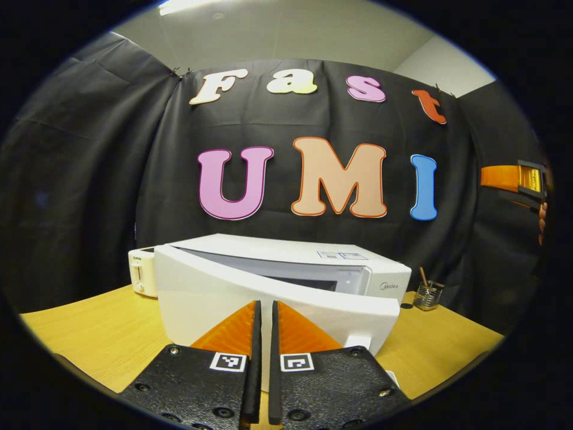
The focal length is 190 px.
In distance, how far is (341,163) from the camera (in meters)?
0.627

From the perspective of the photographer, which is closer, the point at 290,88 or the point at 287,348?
the point at 287,348

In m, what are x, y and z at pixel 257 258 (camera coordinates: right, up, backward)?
(-0.040, -0.071, -0.262)

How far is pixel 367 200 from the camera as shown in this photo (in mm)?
618

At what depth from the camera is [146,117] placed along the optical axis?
63.2 centimetres

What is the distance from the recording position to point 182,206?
69.4 centimetres

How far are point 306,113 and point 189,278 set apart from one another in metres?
0.730

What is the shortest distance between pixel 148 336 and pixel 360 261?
468mm

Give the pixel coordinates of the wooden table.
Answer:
[96,334]

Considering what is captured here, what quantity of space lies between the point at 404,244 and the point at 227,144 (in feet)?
2.655

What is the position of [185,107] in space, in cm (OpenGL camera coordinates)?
(-50.5, 64.0, -74.1)

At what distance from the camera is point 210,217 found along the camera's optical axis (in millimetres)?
683

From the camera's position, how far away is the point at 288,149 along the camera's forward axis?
0.632m

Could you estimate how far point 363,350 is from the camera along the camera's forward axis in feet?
0.212

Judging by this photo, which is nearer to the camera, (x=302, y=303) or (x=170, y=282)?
(x=302, y=303)

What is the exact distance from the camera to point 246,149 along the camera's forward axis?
25.52 inches

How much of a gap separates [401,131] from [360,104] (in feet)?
0.709

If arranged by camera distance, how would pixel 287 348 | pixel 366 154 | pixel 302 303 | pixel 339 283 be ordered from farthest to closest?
1. pixel 366 154
2. pixel 339 283
3. pixel 302 303
4. pixel 287 348
